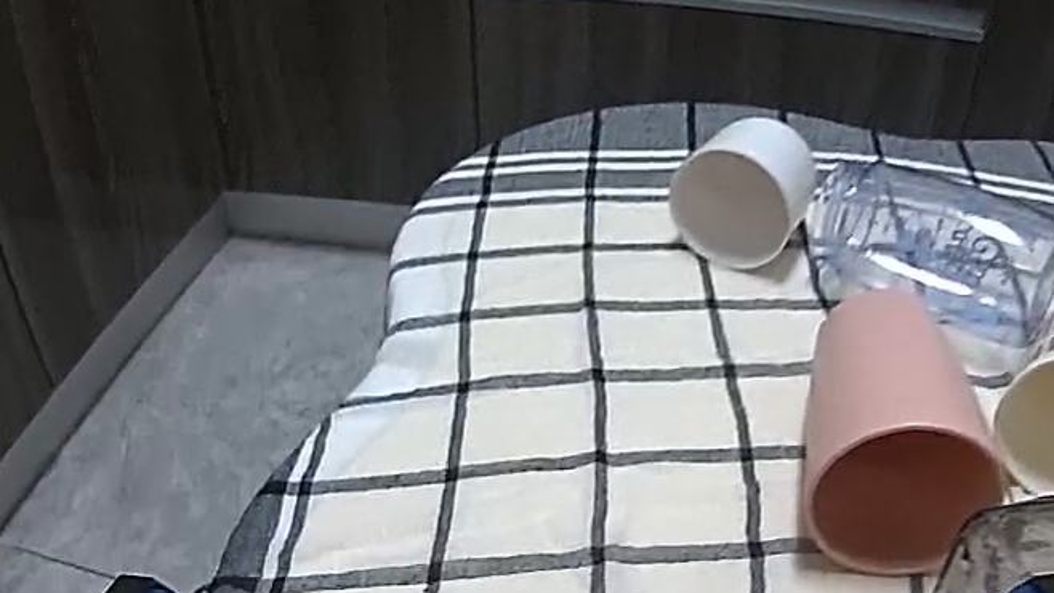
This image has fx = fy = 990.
A list of the two items meant to run from left to right was accidentally written right to left. Which item heads that mistaken list, the pink cup at (901,473) or the white cup at (740,197)?
=> the pink cup
With columns numbered from the left edge, is the column shift that would bring the white cup at (740,197) to the centre negative or positive?
=> negative
Suppose the image is a map with north at the top. Is the pink cup at (901,473) north of the white cup at (740,197)?
=> no
With 12 o'clock as straight ahead, which is closer to the direction of the pink cup at (901,473) for a viewer at the camera looking where it looks: 9 o'clock or 3 o'clock?
=> 3 o'clock
